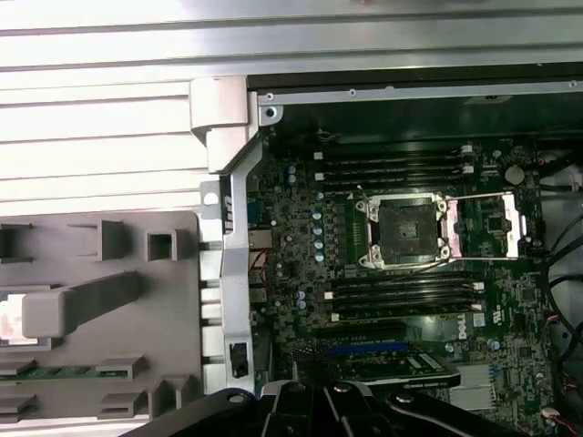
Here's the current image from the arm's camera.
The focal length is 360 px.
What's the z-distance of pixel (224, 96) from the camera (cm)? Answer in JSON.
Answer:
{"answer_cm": 21}
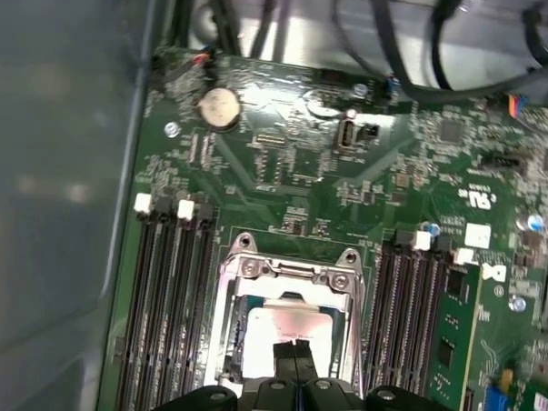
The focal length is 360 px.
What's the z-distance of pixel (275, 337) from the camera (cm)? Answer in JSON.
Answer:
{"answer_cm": 18}
